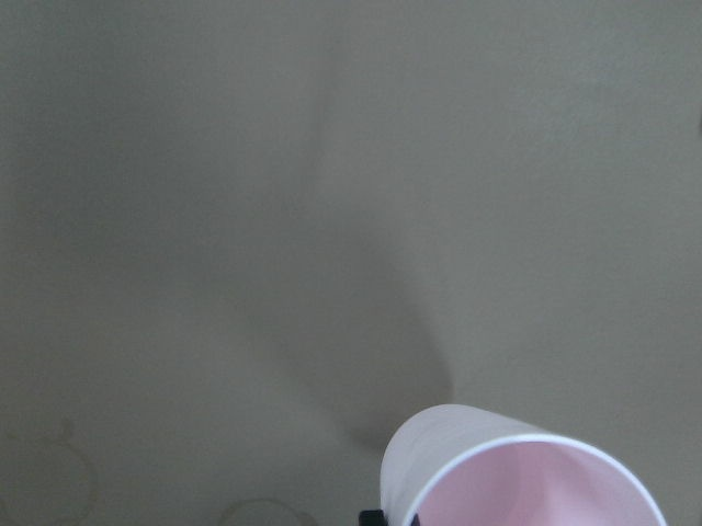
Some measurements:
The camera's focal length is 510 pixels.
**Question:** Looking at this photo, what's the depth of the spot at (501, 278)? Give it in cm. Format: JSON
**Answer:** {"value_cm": 24.8}

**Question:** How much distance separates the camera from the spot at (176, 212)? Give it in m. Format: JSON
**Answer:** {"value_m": 0.233}

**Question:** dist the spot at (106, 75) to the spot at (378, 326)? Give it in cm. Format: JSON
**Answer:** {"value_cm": 16.9}

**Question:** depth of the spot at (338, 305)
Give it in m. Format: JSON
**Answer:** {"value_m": 0.240}

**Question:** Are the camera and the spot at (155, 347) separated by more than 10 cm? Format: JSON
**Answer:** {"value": true}

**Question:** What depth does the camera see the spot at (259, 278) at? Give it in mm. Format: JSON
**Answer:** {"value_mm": 236}

